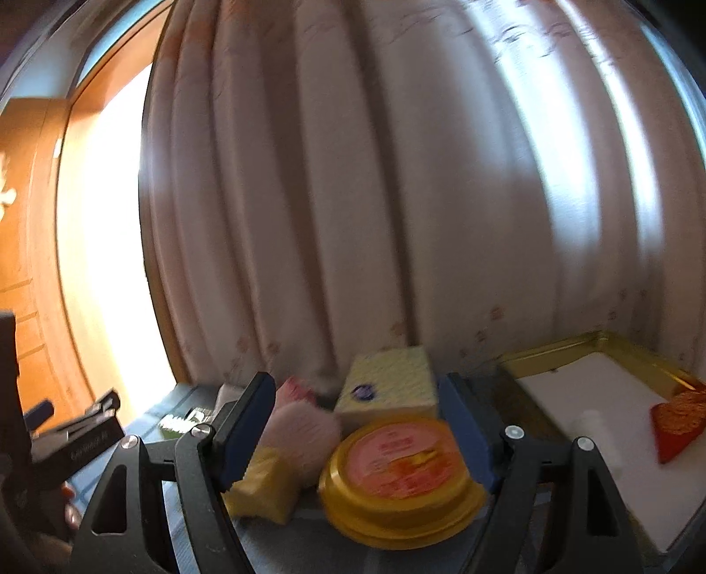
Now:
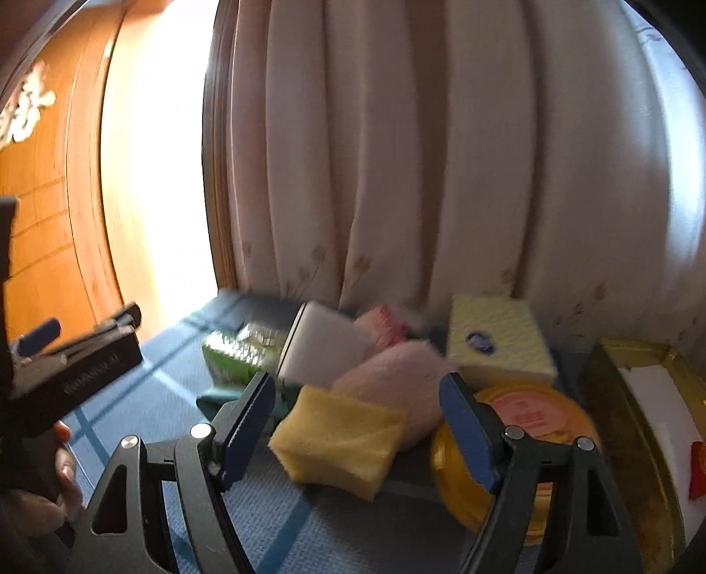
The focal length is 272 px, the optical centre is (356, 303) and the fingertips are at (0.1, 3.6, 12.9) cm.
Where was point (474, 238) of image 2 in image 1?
[356, 305]
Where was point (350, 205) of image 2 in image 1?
[256, 299]
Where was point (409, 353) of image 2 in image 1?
[290, 411]
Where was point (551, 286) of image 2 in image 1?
[442, 324]
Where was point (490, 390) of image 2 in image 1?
[365, 428]
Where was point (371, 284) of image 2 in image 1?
[287, 363]
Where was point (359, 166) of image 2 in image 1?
[248, 256]
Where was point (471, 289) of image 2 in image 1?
[369, 348]
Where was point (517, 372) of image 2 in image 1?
[394, 409]
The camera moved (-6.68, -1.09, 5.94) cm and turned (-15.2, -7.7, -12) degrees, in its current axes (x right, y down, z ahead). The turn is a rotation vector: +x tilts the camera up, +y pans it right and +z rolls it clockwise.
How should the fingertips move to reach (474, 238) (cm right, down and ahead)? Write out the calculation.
Match in image 1: (356, 305)
Lens distortion: too large to triangulate
Depth by eye ≈ 25.3 cm
Right of the camera ≈ 12.0 cm
Down from the camera ≈ -6.6 cm
Offset = (right, down, depth) - fingertips = (12.0, -6.6, 25.3) - (0.1, 3.6, 12.9) = (11.9, -10.2, 12.4) cm
Between the fingers? no
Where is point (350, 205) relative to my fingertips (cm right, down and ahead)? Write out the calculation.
Match in image 1: (256, 299)
Lens distortion: too large to triangulate
Depth by eye ≈ 28.5 cm
Right of the camera ≈ -0.6 cm
Down from the camera ≈ -10.7 cm
Offset = (right, down, depth) - fingertips = (-0.6, -10.7, 28.5) - (0.1, 3.6, 12.9) = (-0.7, -14.3, 15.6) cm
Between the fingers? no
